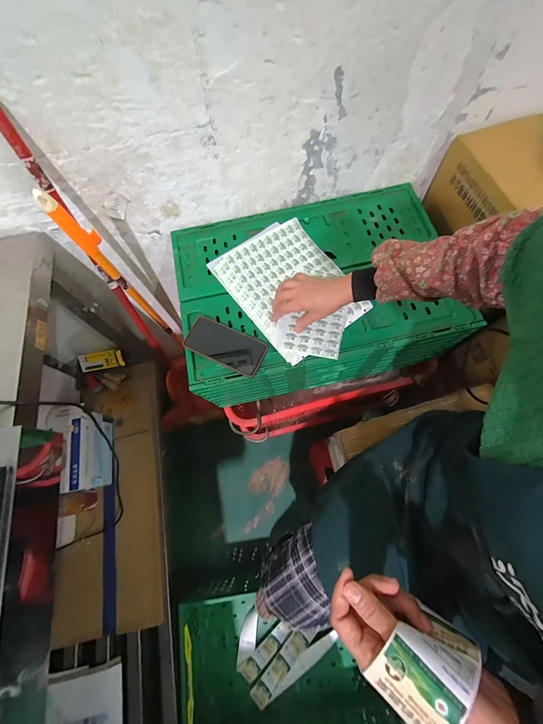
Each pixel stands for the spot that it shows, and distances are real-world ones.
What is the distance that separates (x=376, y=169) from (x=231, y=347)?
0.530m

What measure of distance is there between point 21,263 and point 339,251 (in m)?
0.667

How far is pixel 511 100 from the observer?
55.5cm

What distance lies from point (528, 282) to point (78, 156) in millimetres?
699

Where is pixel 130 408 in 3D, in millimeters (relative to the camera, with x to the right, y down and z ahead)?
(-525, 172, 1017)

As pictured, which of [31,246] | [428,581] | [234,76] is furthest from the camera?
[31,246]

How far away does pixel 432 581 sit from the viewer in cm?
36.7

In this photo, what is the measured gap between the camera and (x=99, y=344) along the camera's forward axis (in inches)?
41.56

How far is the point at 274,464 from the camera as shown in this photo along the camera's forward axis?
113.6cm

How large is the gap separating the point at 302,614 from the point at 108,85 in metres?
0.861

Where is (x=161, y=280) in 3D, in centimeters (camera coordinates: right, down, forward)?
(-32.7, -24.1, 81.0)

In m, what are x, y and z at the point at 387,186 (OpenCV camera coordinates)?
(0.283, -0.430, 0.670)

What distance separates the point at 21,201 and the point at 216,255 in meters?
0.386

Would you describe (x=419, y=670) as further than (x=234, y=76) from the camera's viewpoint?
No

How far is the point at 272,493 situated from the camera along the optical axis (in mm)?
1102

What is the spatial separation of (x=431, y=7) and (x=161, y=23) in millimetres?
401

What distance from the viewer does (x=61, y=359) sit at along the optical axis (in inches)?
42.09

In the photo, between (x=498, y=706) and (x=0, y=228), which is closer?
(x=498, y=706)

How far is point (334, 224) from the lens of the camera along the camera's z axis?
0.647 metres

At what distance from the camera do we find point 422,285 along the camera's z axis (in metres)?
0.389

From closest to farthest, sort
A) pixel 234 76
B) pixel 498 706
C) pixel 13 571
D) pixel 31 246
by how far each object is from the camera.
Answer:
1. pixel 498 706
2. pixel 234 76
3. pixel 31 246
4. pixel 13 571

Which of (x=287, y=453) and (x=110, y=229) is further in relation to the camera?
(x=287, y=453)

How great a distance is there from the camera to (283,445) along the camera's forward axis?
3.779ft
